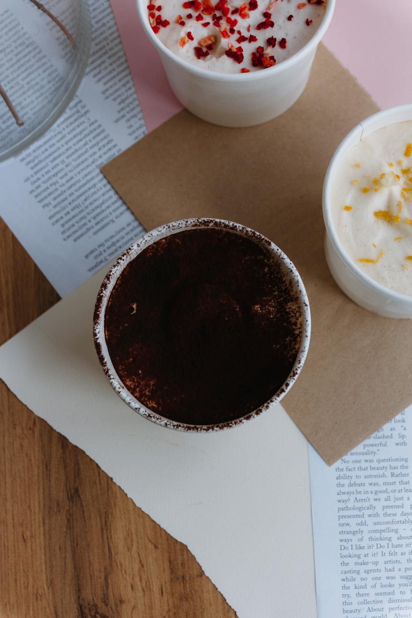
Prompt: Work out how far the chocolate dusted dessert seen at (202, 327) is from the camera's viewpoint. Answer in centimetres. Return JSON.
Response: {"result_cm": 31.7}

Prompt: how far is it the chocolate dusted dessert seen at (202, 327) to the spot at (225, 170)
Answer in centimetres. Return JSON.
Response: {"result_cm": 9.5}

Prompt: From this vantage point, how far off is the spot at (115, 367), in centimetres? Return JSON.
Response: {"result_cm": 32.0}

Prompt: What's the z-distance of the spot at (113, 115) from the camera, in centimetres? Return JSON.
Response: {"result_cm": 38.4}

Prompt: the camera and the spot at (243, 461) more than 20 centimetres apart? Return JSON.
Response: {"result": true}

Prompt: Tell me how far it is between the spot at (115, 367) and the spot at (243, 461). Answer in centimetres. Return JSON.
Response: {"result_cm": 8.7}

